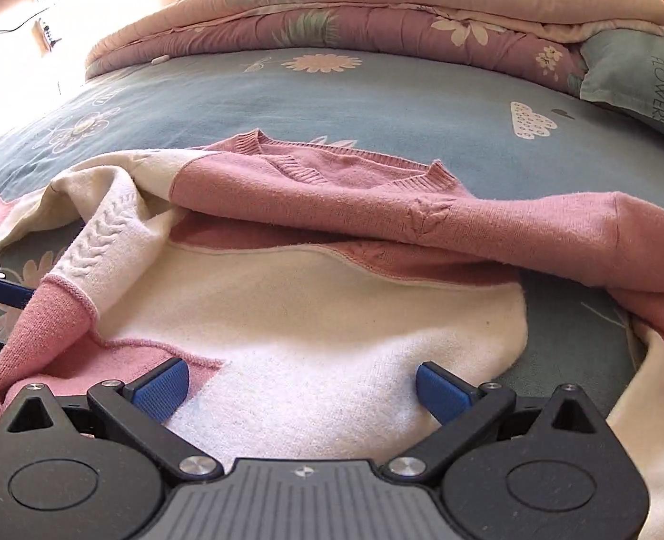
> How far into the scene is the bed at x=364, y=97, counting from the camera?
0.437 m
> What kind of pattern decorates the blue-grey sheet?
A floral pattern
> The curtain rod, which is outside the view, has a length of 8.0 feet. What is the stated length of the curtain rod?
8.0 feet
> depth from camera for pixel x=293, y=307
0.193 m
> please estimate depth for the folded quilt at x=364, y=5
0.605 m
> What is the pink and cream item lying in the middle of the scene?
A knitted sweater
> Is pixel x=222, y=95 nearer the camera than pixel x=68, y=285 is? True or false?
false
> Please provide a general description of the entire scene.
A pink and cream knitted garment is spread loosely over a blue-grey floral bedsheet, with its sleeves lying to either side. Rolled or folded bedding and part of a pillow are visible at the back. A dark gripper with blue pads on its fingers extends into view from the bottom edge.
